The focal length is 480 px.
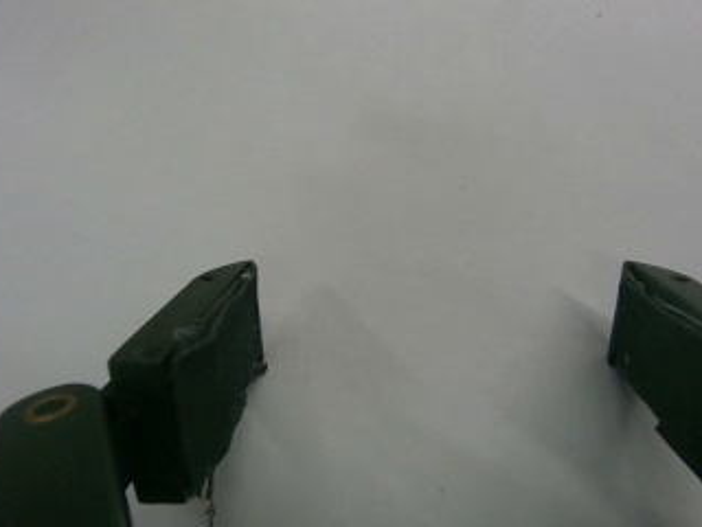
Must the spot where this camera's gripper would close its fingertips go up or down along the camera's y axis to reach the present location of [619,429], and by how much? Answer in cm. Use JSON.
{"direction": "down", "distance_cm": 2.9}

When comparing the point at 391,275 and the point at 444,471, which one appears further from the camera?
the point at 391,275

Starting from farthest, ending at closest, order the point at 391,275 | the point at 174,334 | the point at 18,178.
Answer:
1. the point at 18,178
2. the point at 391,275
3. the point at 174,334

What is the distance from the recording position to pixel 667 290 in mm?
74

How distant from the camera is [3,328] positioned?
0.121m

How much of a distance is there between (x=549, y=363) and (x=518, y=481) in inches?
1.03

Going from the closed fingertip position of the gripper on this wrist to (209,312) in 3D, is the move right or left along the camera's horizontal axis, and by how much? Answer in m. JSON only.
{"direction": "left", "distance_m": 0.040}

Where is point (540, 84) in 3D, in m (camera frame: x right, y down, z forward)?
(0.059, -0.055, 0.141)

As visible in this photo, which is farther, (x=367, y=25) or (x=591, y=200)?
(x=367, y=25)

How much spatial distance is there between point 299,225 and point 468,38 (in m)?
0.087

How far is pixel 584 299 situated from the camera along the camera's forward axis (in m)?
0.108

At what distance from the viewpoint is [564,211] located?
0.392ft

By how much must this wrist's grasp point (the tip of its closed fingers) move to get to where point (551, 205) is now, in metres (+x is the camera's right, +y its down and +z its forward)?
(0.033, -0.022, 0.010)

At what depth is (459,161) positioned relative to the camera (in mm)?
130

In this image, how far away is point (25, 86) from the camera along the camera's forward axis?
0.530ft

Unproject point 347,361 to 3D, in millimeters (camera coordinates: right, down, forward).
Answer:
(0, 22, 108)

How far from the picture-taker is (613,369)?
0.101m

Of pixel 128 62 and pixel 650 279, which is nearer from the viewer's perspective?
pixel 650 279

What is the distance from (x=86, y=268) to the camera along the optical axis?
0.414 ft

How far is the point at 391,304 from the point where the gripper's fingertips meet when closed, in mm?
11

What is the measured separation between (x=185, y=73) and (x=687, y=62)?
161mm

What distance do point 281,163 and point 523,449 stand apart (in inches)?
3.71

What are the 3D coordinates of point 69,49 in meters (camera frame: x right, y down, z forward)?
(-0.094, -0.072, 0.169)

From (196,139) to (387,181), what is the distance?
0.057 metres

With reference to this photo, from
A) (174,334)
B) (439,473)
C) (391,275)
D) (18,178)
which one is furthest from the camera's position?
(18,178)

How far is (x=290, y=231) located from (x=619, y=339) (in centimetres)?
8.0

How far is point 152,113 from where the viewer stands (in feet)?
0.489
